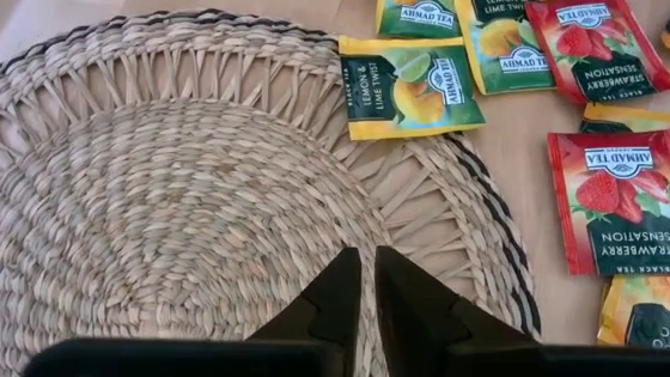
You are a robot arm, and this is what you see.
From the viewpoint of this photo, the spot at 358,239 is 19.4 cm away.
A string stretched from the spot at 111,169 to the spot at 529,160 would measure 22.7 cm.
A straight line from the spot at 663,198 to the spot at 358,239 would be 15.3 cm long.
In camera coordinates, the spot at 525,251 has a depth of 19.1 cm.
From the lens, the spot at 663,198 is about 19.2 cm away.
